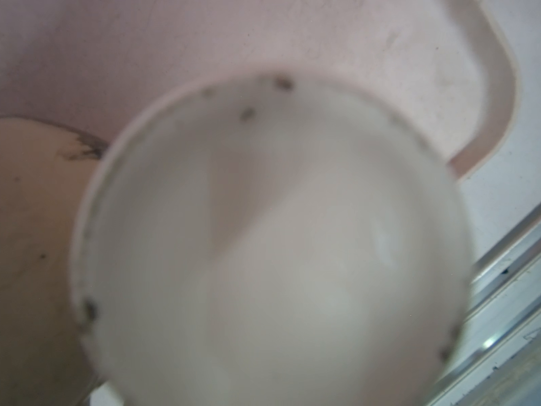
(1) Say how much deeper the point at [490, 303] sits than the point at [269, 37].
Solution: 3.5 centimeters
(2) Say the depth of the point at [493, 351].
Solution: 15.7 centimeters
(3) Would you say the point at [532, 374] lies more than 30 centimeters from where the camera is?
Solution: no
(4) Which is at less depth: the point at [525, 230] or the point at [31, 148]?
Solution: the point at [31, 148]
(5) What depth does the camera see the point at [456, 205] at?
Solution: 13.6 centimeters
